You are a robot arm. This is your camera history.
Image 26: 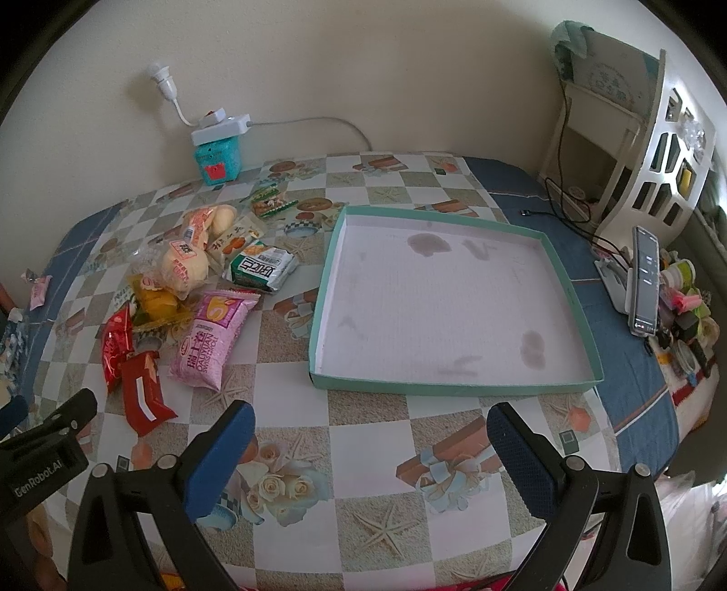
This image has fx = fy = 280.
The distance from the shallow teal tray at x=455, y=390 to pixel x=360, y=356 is 8.9 cm.
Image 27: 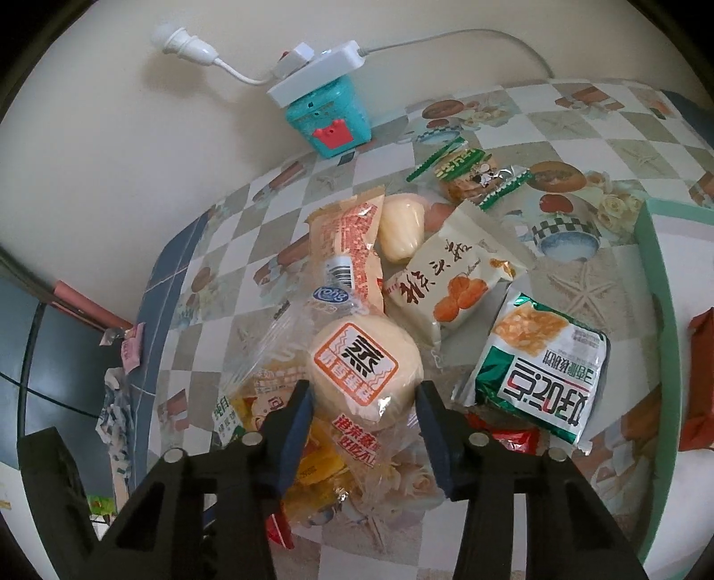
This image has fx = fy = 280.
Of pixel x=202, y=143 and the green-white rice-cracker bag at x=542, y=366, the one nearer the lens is the green-white rice-cracker bag at x=542, y=366.
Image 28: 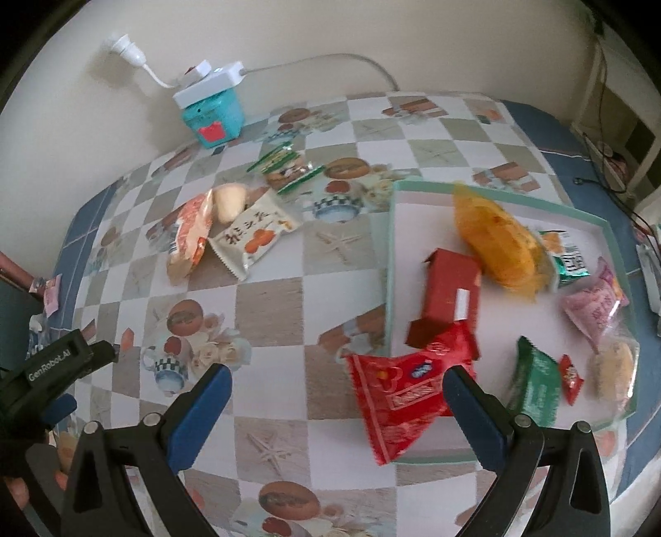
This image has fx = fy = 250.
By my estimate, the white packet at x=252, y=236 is 22.8 cm from the camera.
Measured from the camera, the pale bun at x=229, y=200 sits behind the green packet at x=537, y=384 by 10.9 cm.
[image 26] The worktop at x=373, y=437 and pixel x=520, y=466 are 15.4 cm apart.
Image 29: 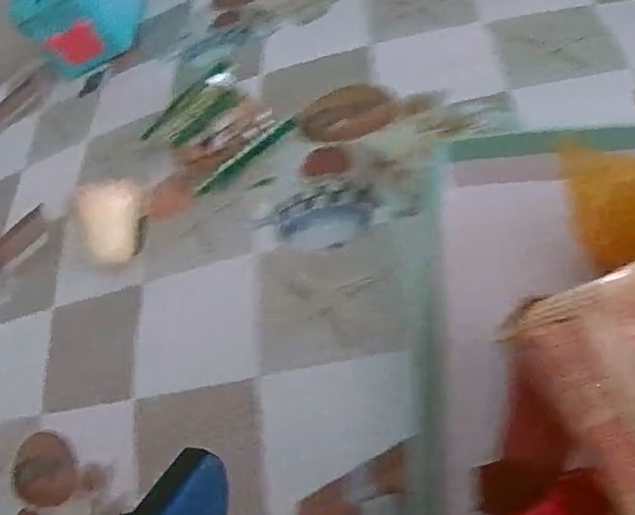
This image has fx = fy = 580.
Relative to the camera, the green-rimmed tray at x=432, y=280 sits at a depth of 21.7 cm.
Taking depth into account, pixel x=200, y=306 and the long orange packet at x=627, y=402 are 19.6 cm apart.
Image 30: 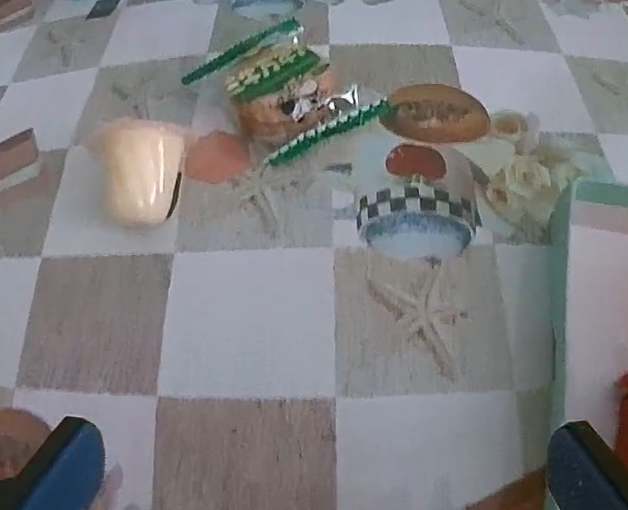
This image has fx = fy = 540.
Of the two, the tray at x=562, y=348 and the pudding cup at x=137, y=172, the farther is the pudding cup.
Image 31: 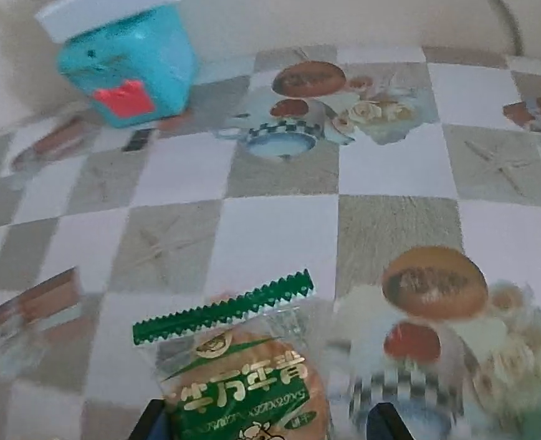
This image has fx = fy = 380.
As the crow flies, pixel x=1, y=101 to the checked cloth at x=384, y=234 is 42.1 cm.
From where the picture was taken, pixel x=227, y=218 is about 21.9 cm away.
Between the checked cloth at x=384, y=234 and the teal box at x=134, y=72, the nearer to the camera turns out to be the checked cloth.
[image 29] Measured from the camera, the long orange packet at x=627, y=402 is 12.9 cm away.
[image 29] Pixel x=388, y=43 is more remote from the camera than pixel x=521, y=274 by 9.7 cm.
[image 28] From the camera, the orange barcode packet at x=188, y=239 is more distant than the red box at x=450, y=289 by 4.6 cm.
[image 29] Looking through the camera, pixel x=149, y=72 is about 38.7 cm away.
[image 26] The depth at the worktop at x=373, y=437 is 21.3 cm.
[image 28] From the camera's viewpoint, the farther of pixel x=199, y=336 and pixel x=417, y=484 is pixel x=199, y=336.
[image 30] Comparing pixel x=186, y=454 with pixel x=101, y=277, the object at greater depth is pixel x=101, y=277.
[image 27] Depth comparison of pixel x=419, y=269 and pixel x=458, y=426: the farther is pixel x=419, y=269.
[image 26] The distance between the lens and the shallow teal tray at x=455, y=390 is 22.1 cm.
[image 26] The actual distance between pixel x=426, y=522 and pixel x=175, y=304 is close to 32.5 cm.
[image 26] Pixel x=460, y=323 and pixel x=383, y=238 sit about 14.9 cm from each other.
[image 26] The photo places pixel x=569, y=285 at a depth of 28.2 cm.
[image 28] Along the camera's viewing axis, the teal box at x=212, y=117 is 28.5 cm out.
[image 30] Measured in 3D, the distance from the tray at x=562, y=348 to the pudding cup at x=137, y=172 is 17.3 cm.
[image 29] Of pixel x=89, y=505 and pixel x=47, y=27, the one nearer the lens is pixel x=89, y=505.
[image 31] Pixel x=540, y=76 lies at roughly 23.3 cm from the camera.
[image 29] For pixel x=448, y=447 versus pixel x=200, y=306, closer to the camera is pixel x=448, y=447.
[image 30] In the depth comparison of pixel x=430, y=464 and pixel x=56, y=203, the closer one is pixel x=430, y=464.
